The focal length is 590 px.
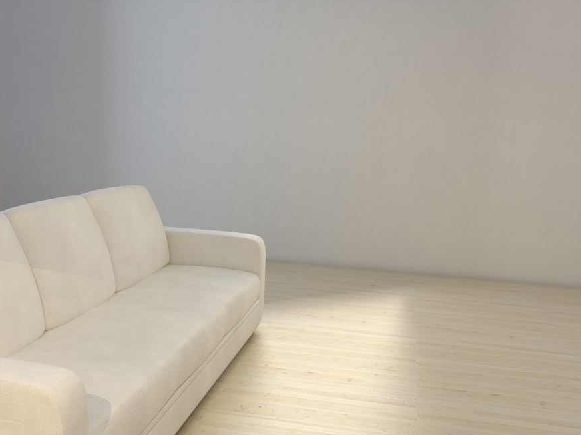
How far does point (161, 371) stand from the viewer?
209 centimetres

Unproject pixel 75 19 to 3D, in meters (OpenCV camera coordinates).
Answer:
(-1.93, -1.78, 5.36)

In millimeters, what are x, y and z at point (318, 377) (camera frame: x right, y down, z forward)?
(137, 795, 2910)

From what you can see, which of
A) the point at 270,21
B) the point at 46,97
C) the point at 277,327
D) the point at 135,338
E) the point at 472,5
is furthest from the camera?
the point at 46,97

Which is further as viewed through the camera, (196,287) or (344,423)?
(196,287)

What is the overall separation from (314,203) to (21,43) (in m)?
3.09

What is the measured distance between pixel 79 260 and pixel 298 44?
309cm

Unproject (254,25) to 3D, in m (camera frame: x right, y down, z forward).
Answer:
(-0.31, -1.63, 5.05)

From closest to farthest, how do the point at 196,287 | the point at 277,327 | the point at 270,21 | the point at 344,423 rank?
the point at 344,423, the point at 196,287, the point at 277,327, the point at 270,21

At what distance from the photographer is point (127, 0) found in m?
5.24

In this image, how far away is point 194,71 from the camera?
5.22 m

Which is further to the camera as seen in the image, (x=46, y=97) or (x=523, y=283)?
(x=46, y=97)

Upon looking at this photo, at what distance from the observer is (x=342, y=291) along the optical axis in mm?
4444

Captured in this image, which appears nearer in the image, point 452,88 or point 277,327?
point 277,327

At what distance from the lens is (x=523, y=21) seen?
4.64 meters

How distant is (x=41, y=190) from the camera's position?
224 inches

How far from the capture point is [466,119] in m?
4.83

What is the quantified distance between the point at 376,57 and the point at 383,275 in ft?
5.93

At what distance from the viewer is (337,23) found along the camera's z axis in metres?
4.92

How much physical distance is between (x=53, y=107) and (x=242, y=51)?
189cm

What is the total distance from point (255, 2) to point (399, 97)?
145cm

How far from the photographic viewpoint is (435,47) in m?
4.80

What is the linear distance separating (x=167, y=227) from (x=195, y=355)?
1357 mm
